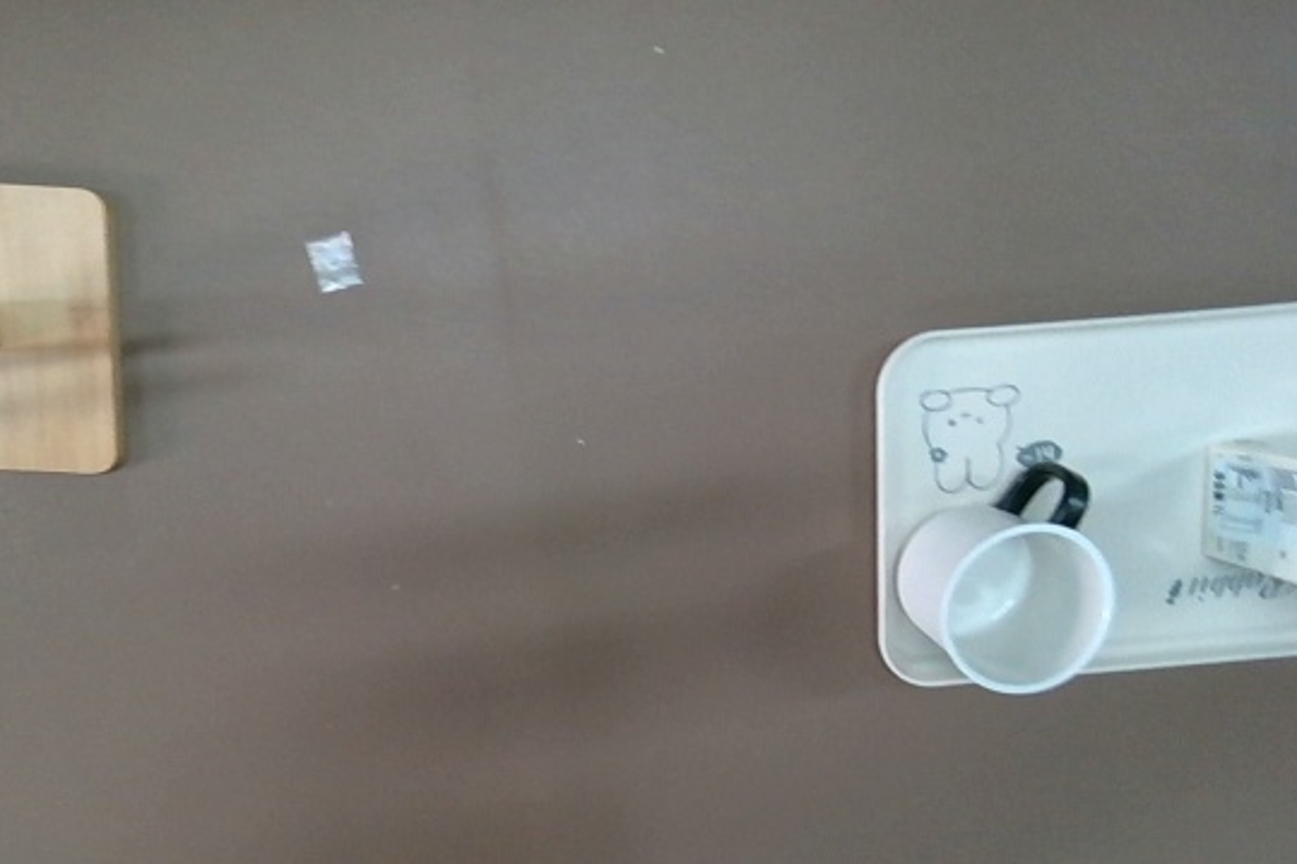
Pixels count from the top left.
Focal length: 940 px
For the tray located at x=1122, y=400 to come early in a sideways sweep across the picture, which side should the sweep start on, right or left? right
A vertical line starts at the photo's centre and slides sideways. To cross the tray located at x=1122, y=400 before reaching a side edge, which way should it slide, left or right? right
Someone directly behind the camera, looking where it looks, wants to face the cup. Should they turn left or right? right
